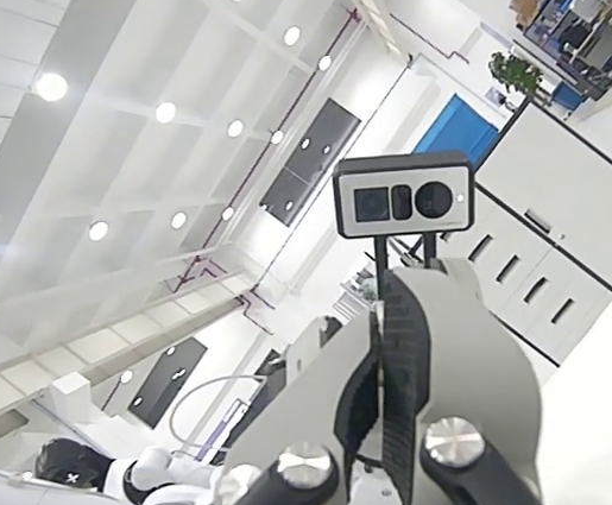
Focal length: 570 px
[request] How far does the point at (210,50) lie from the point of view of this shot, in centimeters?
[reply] Depth: 583.3 cm.
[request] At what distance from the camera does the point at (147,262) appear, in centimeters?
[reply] The point at (147,262) sits about 680.1 cm away.
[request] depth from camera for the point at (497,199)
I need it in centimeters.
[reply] Around 220.3 cm.
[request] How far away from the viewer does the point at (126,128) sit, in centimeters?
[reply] 544.9 cm.
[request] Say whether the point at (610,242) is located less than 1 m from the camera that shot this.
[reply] No.
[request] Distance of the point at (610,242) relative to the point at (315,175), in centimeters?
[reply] About 502.8 cm, straight-line.
